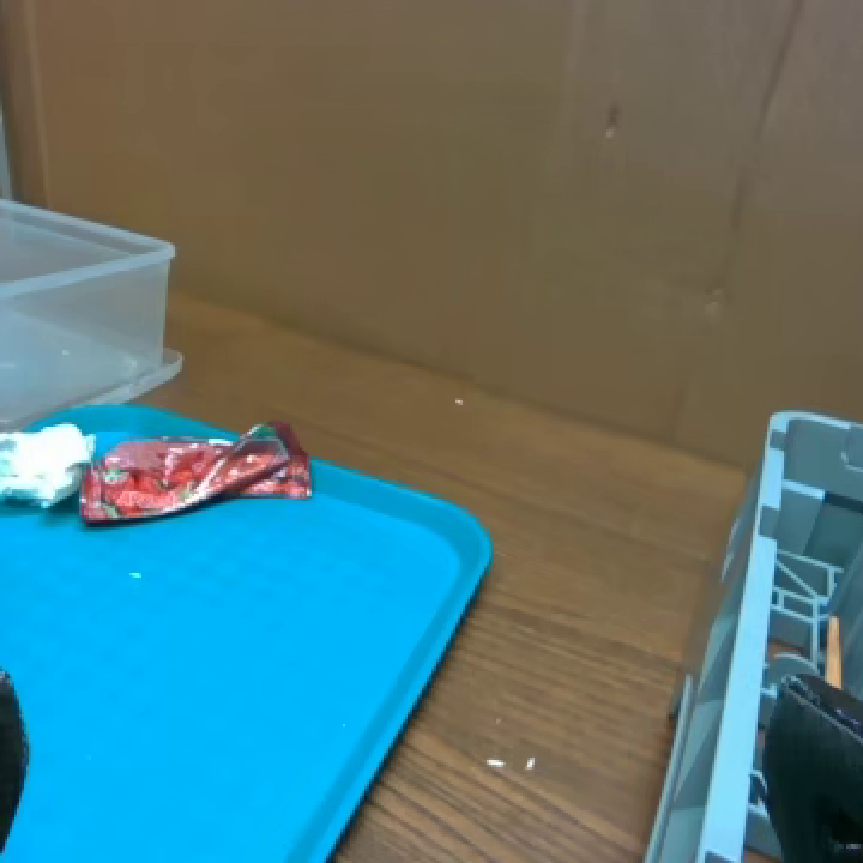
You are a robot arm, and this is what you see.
(1) To center the gripper on the red wrapper, go left or right? Return JSON.
Solution: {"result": "left"}
(2) i need the depth for the red wrapper
Give it in inches. Return JSON.
Solution: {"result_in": 17.8}
